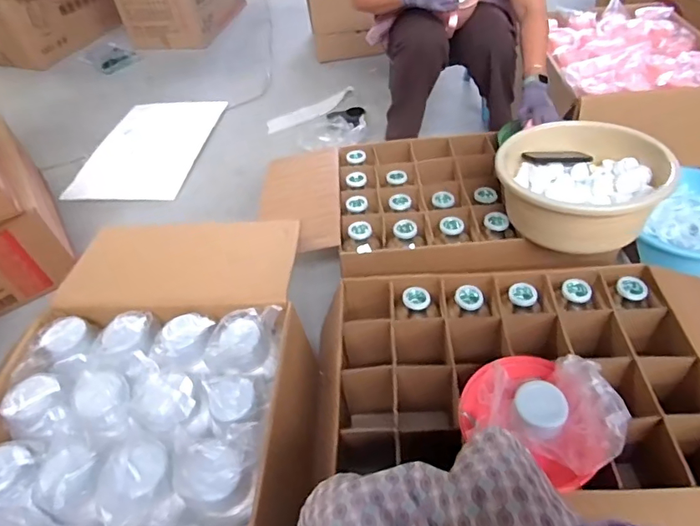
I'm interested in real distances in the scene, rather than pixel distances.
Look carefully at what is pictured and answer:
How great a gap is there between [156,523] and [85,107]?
2.098 metres

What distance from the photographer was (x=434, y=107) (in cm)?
188.1

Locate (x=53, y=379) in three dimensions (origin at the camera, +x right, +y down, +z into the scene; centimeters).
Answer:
(-56.8, 22.2, 94.4)

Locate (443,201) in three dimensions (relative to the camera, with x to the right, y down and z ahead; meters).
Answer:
(0.253, -0.167, 1.271)

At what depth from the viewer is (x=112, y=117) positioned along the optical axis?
2361 millimetres

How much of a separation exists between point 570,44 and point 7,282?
2.037m

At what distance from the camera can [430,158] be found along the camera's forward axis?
1.384 meters

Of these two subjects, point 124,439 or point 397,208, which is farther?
point 397,208

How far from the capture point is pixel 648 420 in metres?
0.814

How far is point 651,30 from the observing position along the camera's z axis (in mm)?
1755

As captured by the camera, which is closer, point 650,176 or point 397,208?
point 650,176

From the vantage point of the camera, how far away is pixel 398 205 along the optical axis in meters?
1.265

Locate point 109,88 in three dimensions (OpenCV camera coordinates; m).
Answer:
(-1.168, -0.852, 2.341)

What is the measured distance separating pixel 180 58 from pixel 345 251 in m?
1.856

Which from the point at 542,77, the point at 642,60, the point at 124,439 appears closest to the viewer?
the point at 124,439

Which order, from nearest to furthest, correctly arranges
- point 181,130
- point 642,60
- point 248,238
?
1. point 248,238
2. point 642,60
3. point 181,130

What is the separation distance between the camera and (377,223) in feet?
3.981

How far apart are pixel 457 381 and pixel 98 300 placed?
2.633 feet

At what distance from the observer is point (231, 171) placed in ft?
6.015

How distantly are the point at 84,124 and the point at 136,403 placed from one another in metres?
1.883

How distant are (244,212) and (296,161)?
15.02 inches

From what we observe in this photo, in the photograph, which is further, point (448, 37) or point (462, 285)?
point (448, 37)

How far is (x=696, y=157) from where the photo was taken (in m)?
1.619
